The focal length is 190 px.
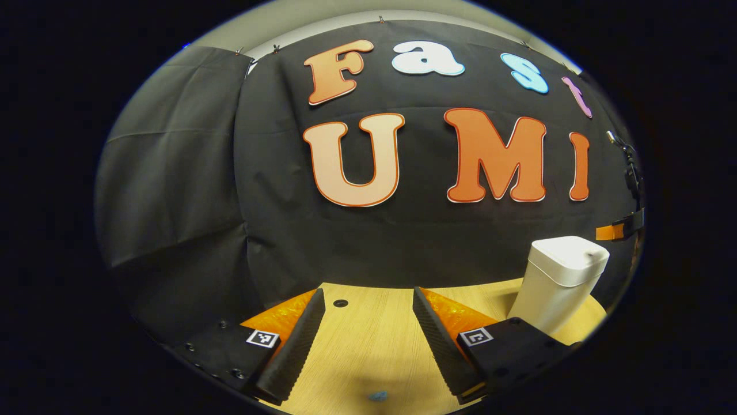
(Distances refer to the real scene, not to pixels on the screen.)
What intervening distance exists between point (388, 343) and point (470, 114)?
66.8 centimetres

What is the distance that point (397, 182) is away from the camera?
0.464 m

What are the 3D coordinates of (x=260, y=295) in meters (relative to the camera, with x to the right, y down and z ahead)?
(-0.372, 0.333, 0.501)

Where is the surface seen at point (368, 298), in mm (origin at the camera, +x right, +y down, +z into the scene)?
(4, 295, 498)

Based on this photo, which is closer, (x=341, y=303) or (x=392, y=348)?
(x=392, y=348)

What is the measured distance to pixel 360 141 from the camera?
1.554 feet

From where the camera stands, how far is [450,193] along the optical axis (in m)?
0.439

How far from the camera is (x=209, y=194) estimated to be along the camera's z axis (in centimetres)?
34.8

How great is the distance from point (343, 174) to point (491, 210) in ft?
1.411

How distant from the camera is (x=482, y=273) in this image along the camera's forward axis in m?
0.474

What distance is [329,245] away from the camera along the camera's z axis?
556 mm

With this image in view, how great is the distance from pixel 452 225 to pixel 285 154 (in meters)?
0.555

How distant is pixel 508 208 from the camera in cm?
41.4

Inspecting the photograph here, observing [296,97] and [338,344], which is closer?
[338,344]

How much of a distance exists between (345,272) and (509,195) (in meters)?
0.566

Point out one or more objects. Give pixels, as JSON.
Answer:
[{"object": "white bin", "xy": [556, 282]}]

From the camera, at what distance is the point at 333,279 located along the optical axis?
0.581 m
